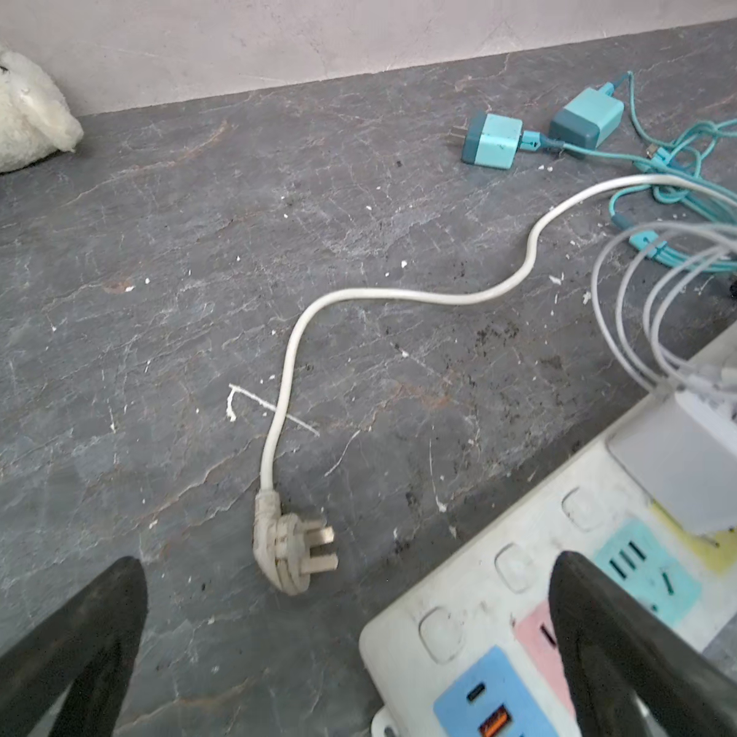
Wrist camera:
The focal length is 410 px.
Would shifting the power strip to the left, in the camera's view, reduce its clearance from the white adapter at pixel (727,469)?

No.

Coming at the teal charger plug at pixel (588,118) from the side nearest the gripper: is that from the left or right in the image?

Left.

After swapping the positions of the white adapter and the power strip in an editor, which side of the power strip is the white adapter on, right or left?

Left.

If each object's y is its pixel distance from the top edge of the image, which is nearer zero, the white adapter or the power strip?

The white adapter.

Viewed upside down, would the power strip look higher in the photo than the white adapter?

Yes.

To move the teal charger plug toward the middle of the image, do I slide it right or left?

Left.

